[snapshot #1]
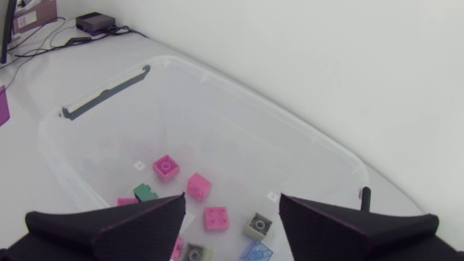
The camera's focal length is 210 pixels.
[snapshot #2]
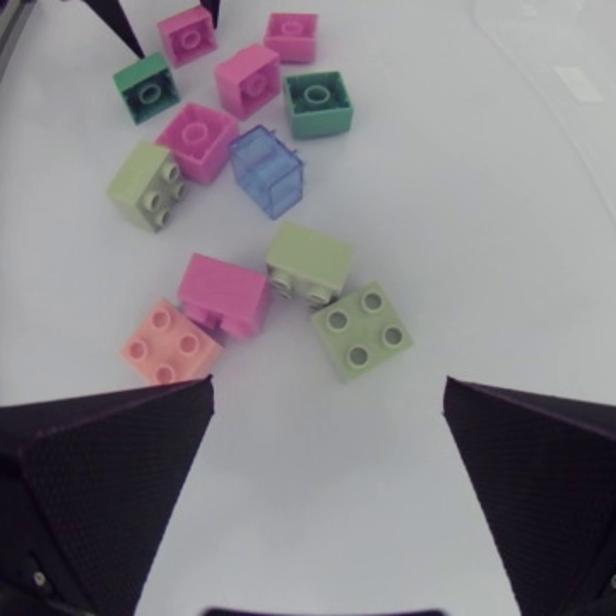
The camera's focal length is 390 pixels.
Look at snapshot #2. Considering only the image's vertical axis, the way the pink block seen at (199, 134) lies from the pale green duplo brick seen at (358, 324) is up.
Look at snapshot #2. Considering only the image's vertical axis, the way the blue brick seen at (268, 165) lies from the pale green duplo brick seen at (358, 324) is up.
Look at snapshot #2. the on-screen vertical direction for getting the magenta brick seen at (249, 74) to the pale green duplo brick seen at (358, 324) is down
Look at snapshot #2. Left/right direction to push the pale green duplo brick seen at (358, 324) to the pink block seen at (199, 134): left.
